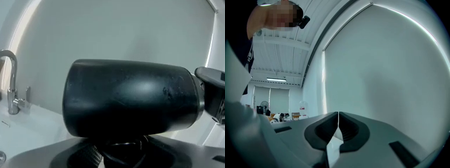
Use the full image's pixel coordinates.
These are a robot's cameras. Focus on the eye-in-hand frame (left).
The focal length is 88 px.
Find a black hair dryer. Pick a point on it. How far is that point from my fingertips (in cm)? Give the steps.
Where the fingertips would meet: pixel (127, 131), depth ≈ 11.0 cm
Black hair dryer: pixel (130, 96), depth ≈ 7.1 cm
Ahead = object depth − fingertip depth = 7.1 − 11.0 = -3.9 cm
Right of the fingertips ≈ -0.1 cm
Down from the fingertips ≈ -4.9 cm
Total distance = √(ahead² + right² + down²) = √((-3.9)² + (-0.1)² + (-4.9)²) = 6.3 cm
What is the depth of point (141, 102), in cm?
7.2
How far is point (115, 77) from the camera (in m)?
0.074
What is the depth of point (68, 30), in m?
0.413
